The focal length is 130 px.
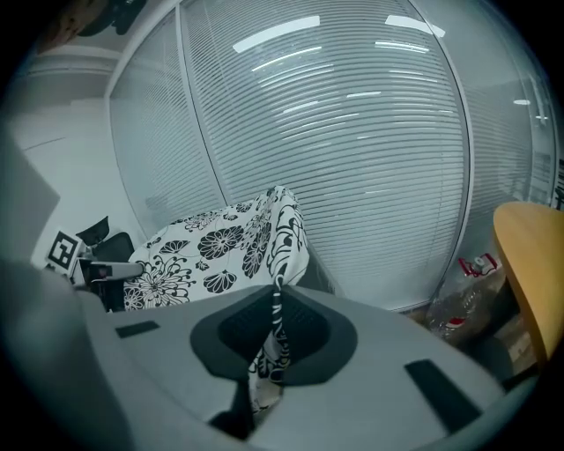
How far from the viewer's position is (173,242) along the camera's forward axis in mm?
260

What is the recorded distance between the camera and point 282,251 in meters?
0.12

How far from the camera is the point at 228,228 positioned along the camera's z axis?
272 mm

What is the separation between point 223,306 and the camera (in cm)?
7.2

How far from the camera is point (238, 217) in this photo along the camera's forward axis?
0.28 meters

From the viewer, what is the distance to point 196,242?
0.26 meters

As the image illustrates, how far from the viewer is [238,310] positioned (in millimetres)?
69
